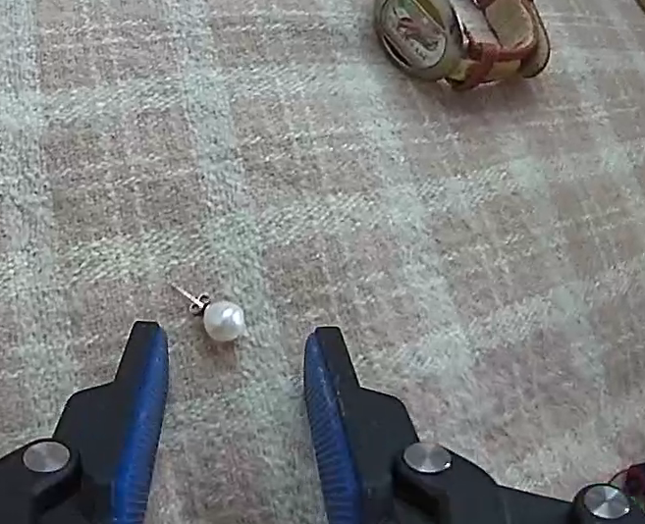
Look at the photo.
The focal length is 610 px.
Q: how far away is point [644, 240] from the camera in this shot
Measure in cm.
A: Point [644, 240] sits about 18.8 cm away.
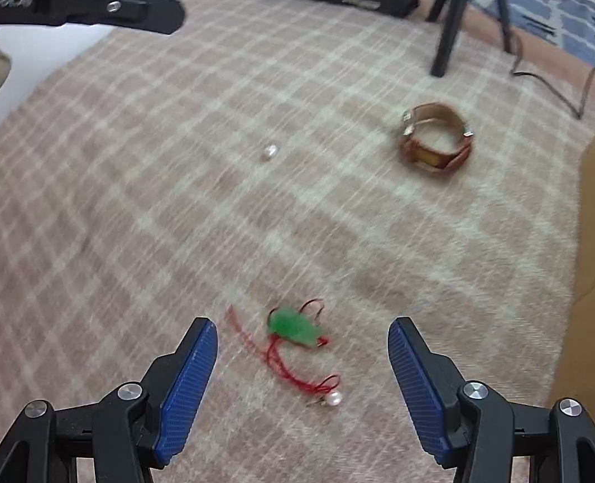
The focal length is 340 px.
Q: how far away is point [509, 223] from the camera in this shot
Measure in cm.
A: Point [509, 223] sits about 20.3 cm away.
